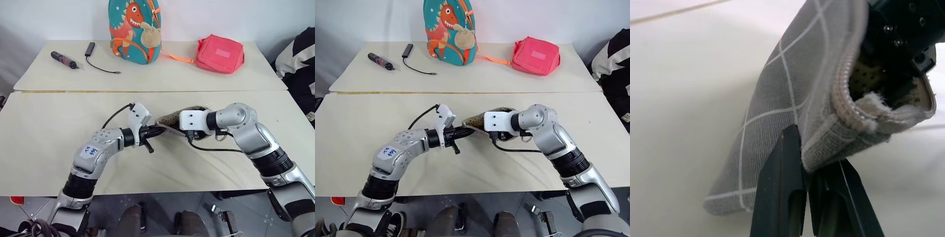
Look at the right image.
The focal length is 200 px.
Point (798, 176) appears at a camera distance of 60 mm.
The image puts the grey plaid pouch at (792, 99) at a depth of 109 mm.
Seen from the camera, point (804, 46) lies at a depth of 106 mm.
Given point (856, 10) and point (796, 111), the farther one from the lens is point (796, 111).
